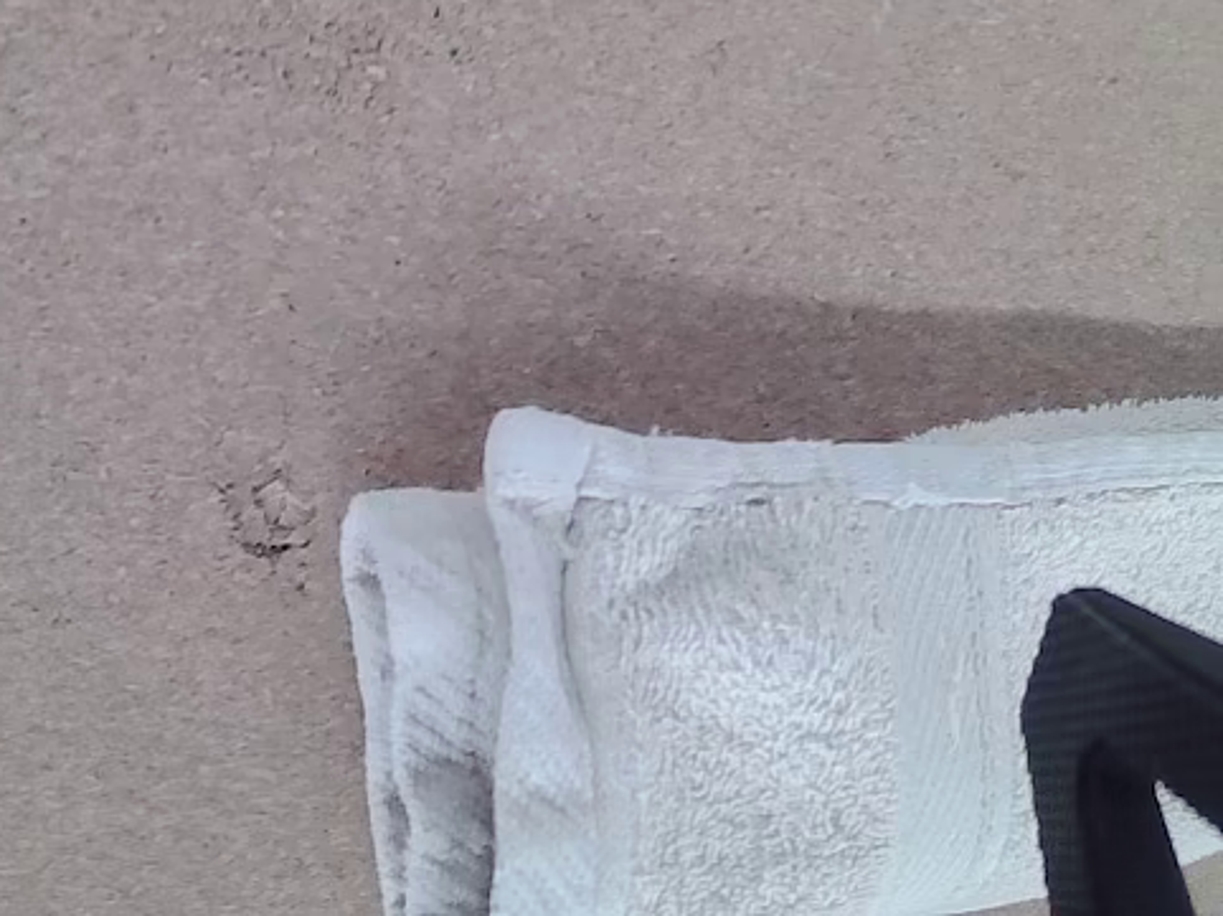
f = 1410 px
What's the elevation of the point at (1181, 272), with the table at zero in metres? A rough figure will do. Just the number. 0.00
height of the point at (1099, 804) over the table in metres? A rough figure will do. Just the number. 0.13
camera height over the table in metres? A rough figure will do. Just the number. 0.21
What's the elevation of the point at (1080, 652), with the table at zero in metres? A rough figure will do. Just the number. 0.13
